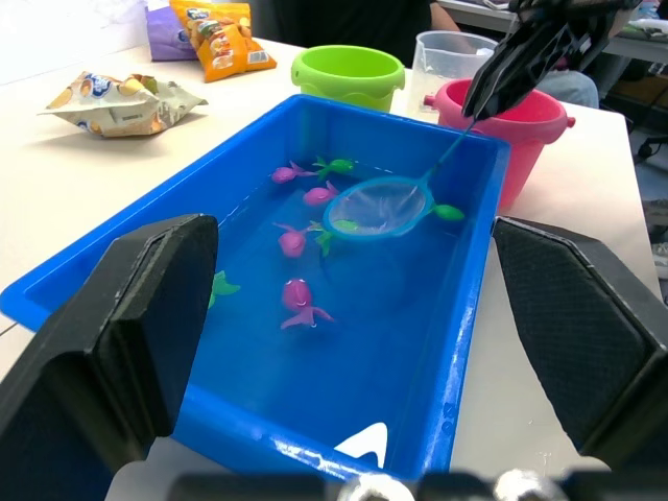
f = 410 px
Please identify which of the surface at x=168, y=387 and the surface at x=390, y=422 is nearest the camera. Comparing the surface at x=168, y=387 and the surface at x=390, y=422, the smaller distance from the camera belongs to the surface at x=168, y=387.
Between the surface at x=376, y=230 and the surface at x=236, y=76, what's closest to the camera? Between the surface at x=376, y=230 and the surface at x=236, y=76, the one more in the foreground is the surface at x=376, y=230.
What's the straight distance from the surface at x=376, y=230 over to the surface at x=390, y=422 in millimeters? Going straight from the surface at x=376, y=230 to the surface at x=390, y=422 covers 137 millimeters.
